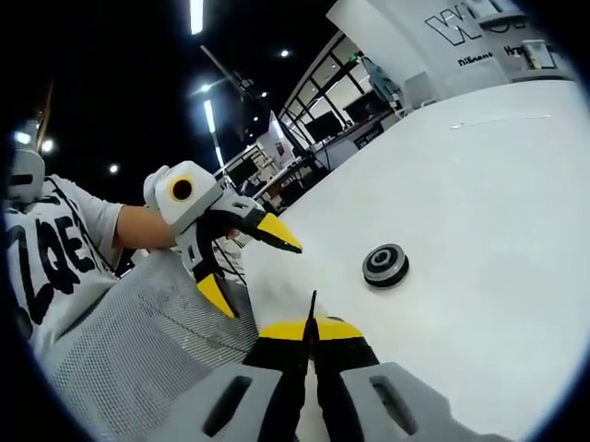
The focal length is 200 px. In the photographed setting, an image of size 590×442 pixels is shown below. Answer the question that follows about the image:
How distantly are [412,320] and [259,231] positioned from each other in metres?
0.154

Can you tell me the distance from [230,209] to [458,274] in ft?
0.752

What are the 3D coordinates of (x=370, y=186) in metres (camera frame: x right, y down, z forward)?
(0.136, -0.081, 0.379)

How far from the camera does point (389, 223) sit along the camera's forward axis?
0.234 meters

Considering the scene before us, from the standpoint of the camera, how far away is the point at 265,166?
4.005 meters

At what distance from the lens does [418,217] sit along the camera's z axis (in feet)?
0.660

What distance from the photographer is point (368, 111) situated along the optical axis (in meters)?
2.214

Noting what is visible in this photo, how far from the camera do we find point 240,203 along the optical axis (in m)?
0.211

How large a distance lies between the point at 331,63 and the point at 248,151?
2.876 metres

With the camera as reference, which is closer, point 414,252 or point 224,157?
point 414,252

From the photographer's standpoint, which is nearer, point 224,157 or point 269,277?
point 269,277

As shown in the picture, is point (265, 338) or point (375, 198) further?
point (375, 198)

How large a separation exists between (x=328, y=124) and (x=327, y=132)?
12.2 cm

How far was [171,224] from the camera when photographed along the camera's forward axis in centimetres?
18.7

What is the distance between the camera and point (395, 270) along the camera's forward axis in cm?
14.9

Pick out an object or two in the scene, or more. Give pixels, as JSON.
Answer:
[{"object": "thin black rubber ring", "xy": [312, 307]}]

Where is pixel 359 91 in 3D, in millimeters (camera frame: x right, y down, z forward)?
(1061, -2521, 2929)

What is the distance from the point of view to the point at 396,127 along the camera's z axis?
2.406 ft
